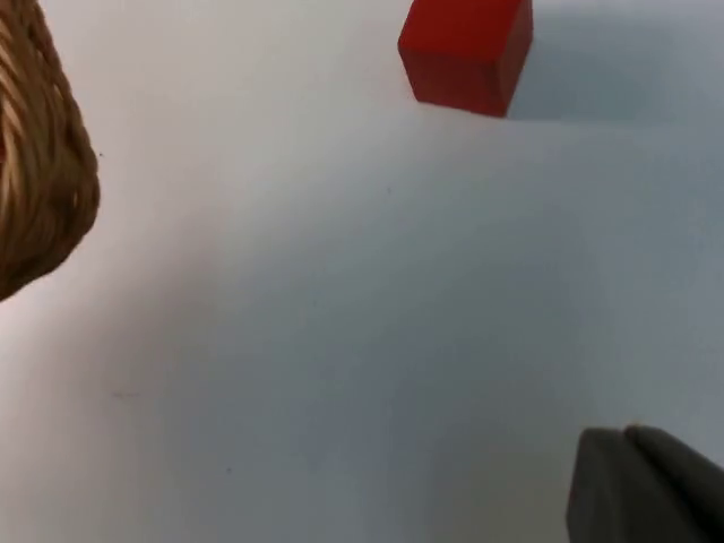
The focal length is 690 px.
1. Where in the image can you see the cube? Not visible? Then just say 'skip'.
(466, 51)
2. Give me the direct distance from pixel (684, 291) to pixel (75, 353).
31.2cm.
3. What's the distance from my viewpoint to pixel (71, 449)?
36.5cm.
